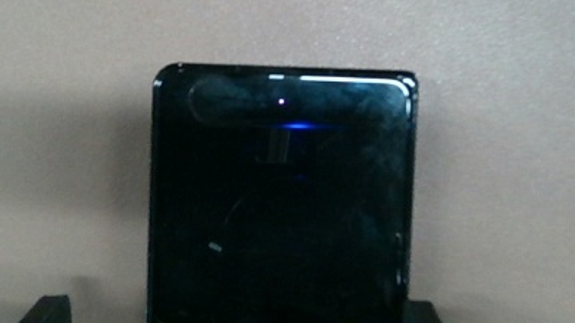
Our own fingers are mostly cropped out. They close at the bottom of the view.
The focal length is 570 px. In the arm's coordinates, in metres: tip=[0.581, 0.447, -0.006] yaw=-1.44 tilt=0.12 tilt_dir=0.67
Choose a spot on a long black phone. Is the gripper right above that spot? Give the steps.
Long black phone: at (278, 258)
Where the gripper would land: (241, 312)
Error right in the picture ≈ 0.012 m
Error up in the picture ≈ 0.023 m
Picture right, in the arm's axes = (cos(yaw), sin(yaw)) = (cos(-1.44), sin(-1.44)) = (0.130, -0.991)
Picture up, in the arm's axes = (-sin(yaw), cos(yaw)) = (0.991, 0.130)
Move = error right × picture right + error up × picture up = 0.012 × (0.130, -0.991) + 0.023 × (0.991, 0.130) = (0.024, -0.009) m
Goal = tip + move = (0.581, 0.447) + (0.024, -0.009) = (0.605, 0.438) m
Length of the move = √(0.024² + (-0.009)²) = 0.026 m
Lined up (within 0.02 m)? 0.026 ≥ 0.02, so no
